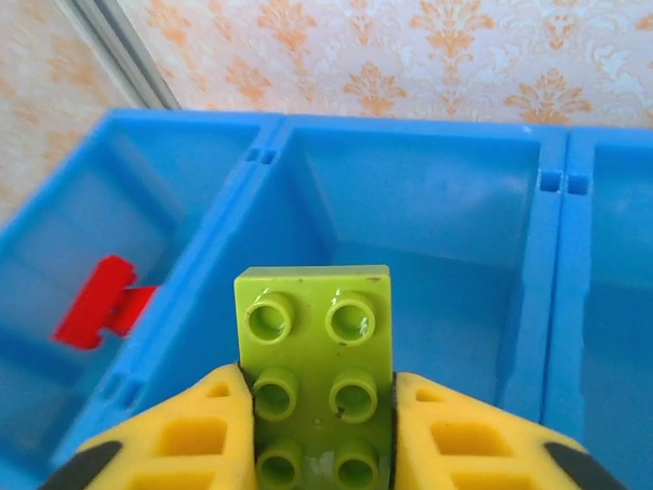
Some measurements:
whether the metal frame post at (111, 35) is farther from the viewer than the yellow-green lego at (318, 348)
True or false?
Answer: True
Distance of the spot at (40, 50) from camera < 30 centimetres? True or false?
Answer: False
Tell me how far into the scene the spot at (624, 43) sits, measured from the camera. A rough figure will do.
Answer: Roughly 26 centimetres
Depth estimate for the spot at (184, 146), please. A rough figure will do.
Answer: Roughly 30 centimetres
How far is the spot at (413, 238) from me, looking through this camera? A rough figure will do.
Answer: Roughly 29 centimetres
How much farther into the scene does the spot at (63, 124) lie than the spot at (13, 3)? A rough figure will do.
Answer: Roughly 6 centimetres
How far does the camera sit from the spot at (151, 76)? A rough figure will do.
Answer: Roughly 49 centimetres
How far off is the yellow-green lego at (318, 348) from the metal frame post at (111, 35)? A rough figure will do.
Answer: Roughly 48 centimetres
